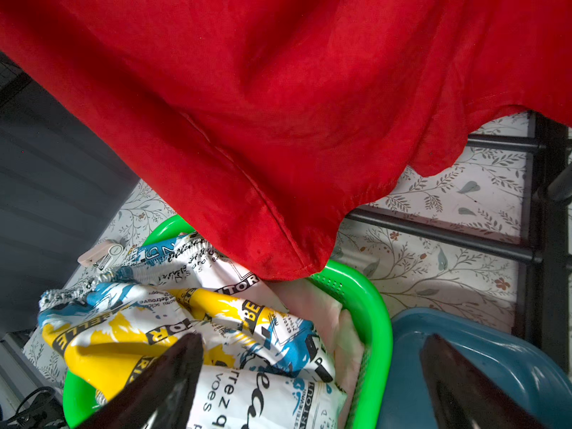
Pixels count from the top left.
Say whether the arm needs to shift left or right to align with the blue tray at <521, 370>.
With respect to the fingers, the blue tray at <521, 370> is located on the right.
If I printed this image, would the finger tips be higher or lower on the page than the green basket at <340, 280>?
The finger tips are lower in the image.
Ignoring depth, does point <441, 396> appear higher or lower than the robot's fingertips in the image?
Point <441, 396> is lower in the image.
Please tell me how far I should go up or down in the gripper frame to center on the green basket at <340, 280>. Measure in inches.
In the end effector's frame, the vertical correction needed to align with the green basket at <340, 280> is 3.9 inches down.
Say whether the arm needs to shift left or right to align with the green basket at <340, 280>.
With respect to the fingers, the green basket at <340, 280> is located on the right.
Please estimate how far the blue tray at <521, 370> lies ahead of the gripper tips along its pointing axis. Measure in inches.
In the pointing direction, the distance still to close between the jaws and the blue tray at <521, 370> is 3.5 inches.
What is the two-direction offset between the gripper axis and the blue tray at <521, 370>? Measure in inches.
The sideways and vertical offset from the gripper's axis to the blue tray at <521, 370> is 8.2 inches right and 6.1 inches down.
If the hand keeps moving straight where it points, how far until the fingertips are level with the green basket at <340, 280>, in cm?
The axial distance from the jaws to the green basket at <340, 280> is 14.8 centimeters.
